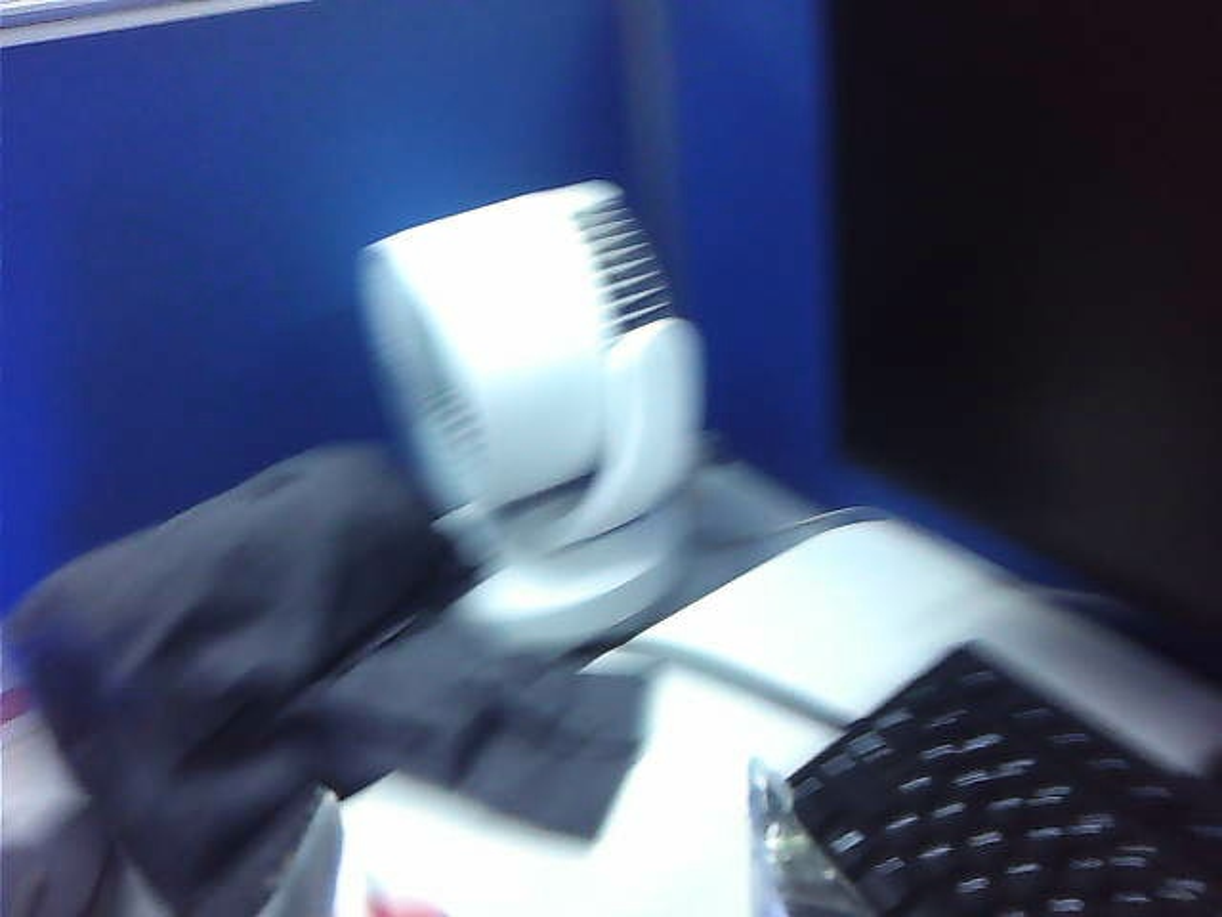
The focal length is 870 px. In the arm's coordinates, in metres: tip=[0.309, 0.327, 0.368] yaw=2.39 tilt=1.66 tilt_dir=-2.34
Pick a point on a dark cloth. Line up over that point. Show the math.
Dark cloth: pixel (249, 654)
Where the gripper would land: below the image
Gap right in the image ≈ -0.227 m
Gap up in the image ≈ 0.301 m
Image right, in the arm's axes = (cos(yaw), sin(yaw)) = (cos(2.39), sin(2.39)) = (-0.731, 0.683)
Image up, in the arm's axes = (-sin(yaw), cos(yaw)) = (-0.683, -0.731)
Move = gap right · image right + gap up · image up = -0.227 · (-0.731, 0.683) + 0.301 · (-0.683, -0.731) = (-0.040, -0.375) m
Goal = tip + move = (0.309, 0.327) + (-0.040, -0.375) = (0.269, -0.048) m
Length of the move = √((-0.040)² + (-0.375)²) = 0.377 m
Lined up to begin with (within 0.02 m)? 0.377 ≥ 0.02, so no
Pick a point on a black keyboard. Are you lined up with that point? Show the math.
Black keyboard: pixel (965, 801)
Where the gripper would land: below the image
Gap right in the image ≈ 0.126 m
Gap up in the image ≈ 0.215 m
Image right, in the arm's axes = (cos(yaw), sin(yaw)) = (cos(2.39), sin(2.39)) = (-0.731, 0.683)
Image up, in the arm's axes = (-sin(yaw), cos(yaw)) = (-0.683, -0.731)
Move = gap right · image right + gap up · image up = 0.126 · (-0.731, 0.683) + 0.215 · (-0.683, -0.731) = (-0.239, -0.071) m
Goal = tip + move = (0.309, 0.327) + (-0.239, -0.071) = (0.070, 0.256) m
Length of the move = √((-0.239)² + (-0.071)²) = 0.249 m
Lined up (within 0.02 m)? 0.249 ≥ 0.02, so no
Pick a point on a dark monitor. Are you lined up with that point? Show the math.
Dark monitor: pixel (1028, 144)
Where the gripper would land: below the image
Gap right in the image ≈ 0.148 m
Gap up in the image ≈ 0.249 m
Image right, in the arm's axes = (cos(yaw), sin(yaw)) = (cos(2.39), sin(2.39)) = (-0.731, 0.683)
Image up, in the arm's axes = (-sin(yaw), cos(yaw)) = (-0.683, -0.731)
Move = gap right · image right + gap up · image up = 0.148 · (-0.731, 0.683) + 0.249 · (-0.683, -0.731) = (-0.278, -0.081) m
Goal = tip + move = (0.309, 0.327) + (-0.278, -0.081) = (0.031, 0.246) m
Length of the move = √((-0.278)² + (-0.081)²) = 0.290 m
Lined up (within 0.02 m)? 0.290 ≥ 0.02, so no
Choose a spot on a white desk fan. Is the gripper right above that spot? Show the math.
White desk fan: pixel (537, 354)
Where the gripper would land: below the image
Gap right in the image ≈ -0.063 m
Gap up in the image ≈ 0.425 m
Image right, in the arm's axes = (cos(yaw), sin(yaw)) = (cos(2.39), sin(2.39)) = (-0.731, 0.683)
Image up, in the arm's axes = (-sin(yaw), cos(yaw)) = (-0.683, -0.731)
Move = gap right · image right + gap up · image up = -0.063 · (-0.731, 0.683) + 0.425 · (-0.683, -0.731) = (-0.244, -0.354) m
Goal = tip + move = (0.309, 0.327) + (-0.244, -0.354) = (0.065, -0.027) m
Length of the move = √((-0.244)² + (-0.354)²) = 0.430 m
Lined up (within 0.02 m)? 0.430 ≥ 0.02, so no
